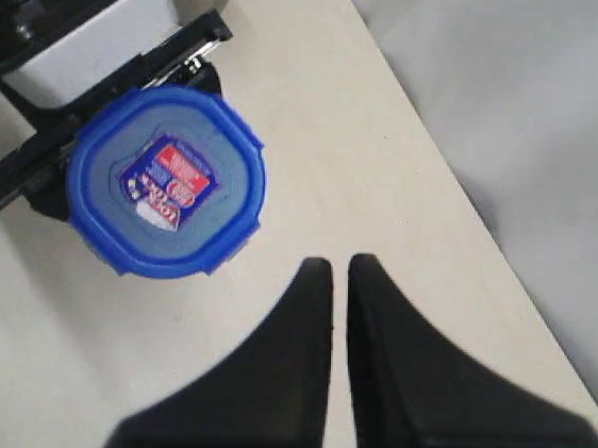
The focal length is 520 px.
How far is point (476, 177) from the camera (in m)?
0.580
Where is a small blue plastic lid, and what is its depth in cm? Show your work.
Pixel: (167, 171)
Opposite edges: (68, 182), (264, 182)
Size in pixels = 264 - 68 = 196 px
Physical size ~ 7.8 cm
Depth = focal length * physical size / size in pixels = 520 * 7.8 / 196 = 20.7 cm
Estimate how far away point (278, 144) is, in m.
0.513
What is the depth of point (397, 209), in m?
0.547
